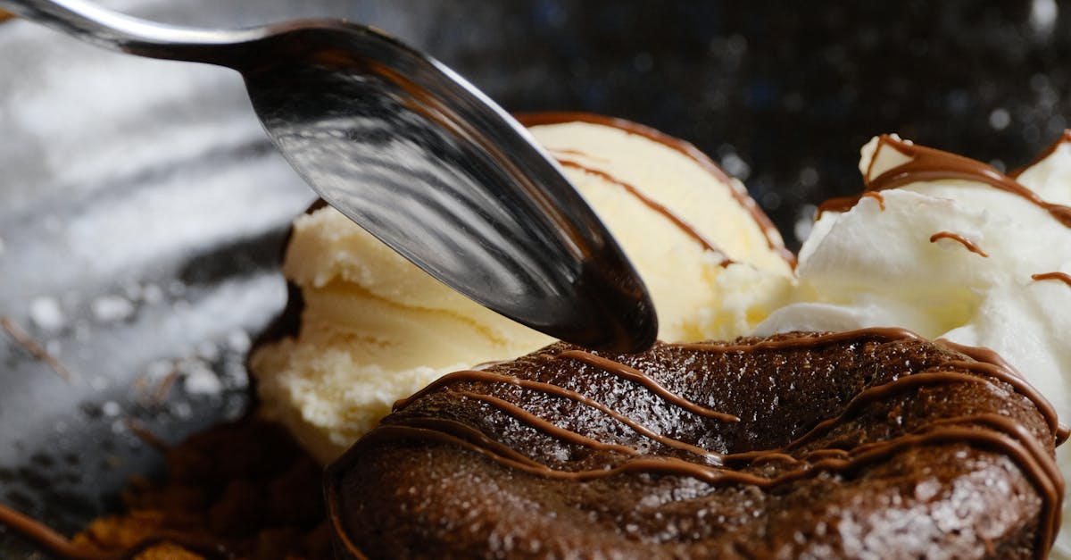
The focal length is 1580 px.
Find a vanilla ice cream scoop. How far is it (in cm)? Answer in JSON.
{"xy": [451, 332], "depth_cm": 18.1}
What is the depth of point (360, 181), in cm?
15.4
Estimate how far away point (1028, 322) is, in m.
0.161
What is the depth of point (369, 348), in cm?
18.6
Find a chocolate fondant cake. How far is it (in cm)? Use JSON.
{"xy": [712, 458], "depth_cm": 14.6}
